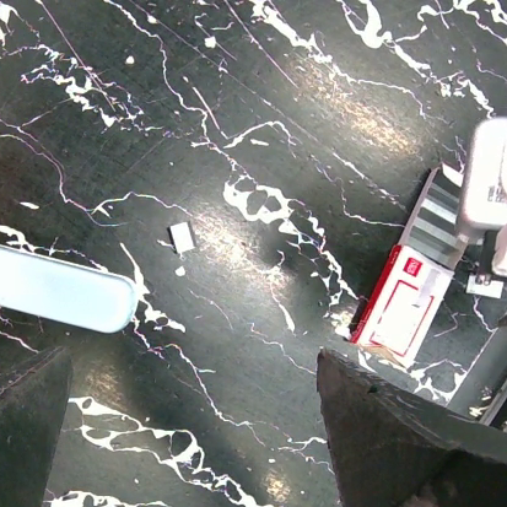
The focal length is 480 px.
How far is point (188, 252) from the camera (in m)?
0.289
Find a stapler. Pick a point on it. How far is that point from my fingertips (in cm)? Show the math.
Where the fingertips would meet: pixel (190, 361), depth ~ 14.9 cm
Stapler: pixel (33, 284), depth ~ 23.5 cm
Ahead = object depth - fingertip depth = 23.5 - 14.9 = 8.6 cm
Right of the fingertips ~ -7.8 cm
Down from the fingertips ~ -2.7 cm
Distance = sqrt(ahead**2 + right**2 + down**2) = sqrt(8.6**2 + (-7.8)**2 + (-2.7)**2) = 11.9 cm
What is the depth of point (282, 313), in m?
0.298
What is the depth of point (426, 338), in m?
0.311
